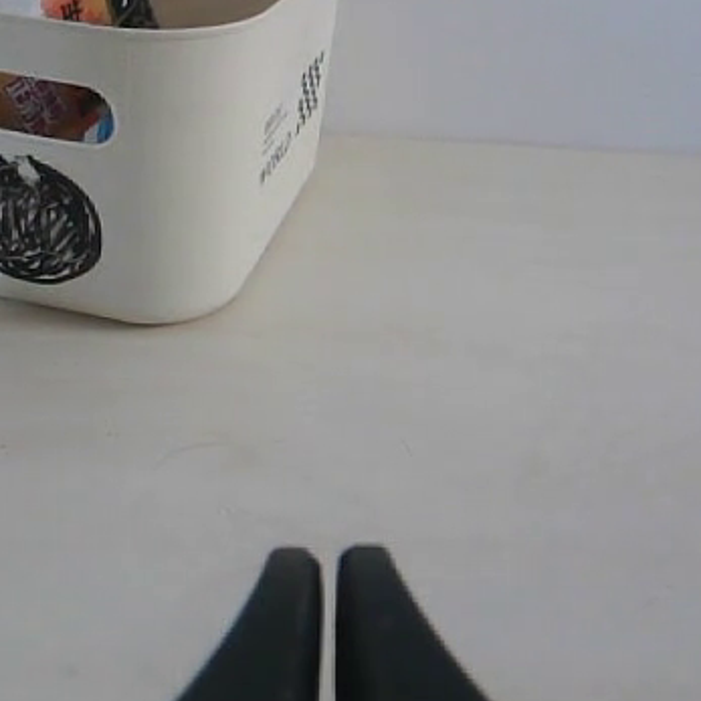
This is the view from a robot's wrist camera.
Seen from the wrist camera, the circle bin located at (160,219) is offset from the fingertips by 0.07m left.
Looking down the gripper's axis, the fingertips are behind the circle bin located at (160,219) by 0.31m.
